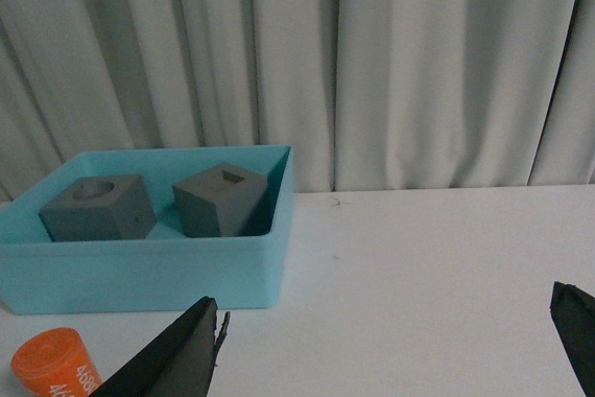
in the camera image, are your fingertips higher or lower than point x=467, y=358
higher

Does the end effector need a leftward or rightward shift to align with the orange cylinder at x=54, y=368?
left

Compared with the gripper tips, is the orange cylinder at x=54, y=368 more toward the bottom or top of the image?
bottom

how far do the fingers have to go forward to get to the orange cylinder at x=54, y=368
13.0 cm

